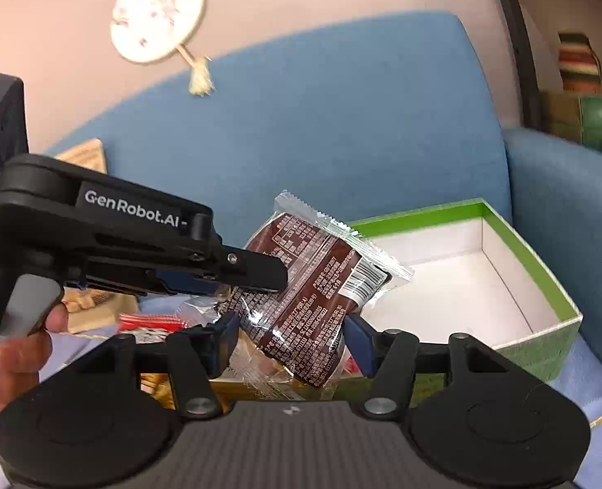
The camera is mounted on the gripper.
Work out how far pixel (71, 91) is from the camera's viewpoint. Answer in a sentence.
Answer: Pixel (71, 91) sits about 440 millimetres away.
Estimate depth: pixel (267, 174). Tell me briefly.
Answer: Roughly 362 millimetres from the viewpoint.
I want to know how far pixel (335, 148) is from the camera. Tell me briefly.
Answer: 341 millimetres from the camera.
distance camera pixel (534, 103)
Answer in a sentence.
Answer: I'd say 340 millimetres.
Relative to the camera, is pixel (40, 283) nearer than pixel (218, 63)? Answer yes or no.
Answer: yes
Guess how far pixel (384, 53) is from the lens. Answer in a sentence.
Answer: The depth is 311 millimetres.
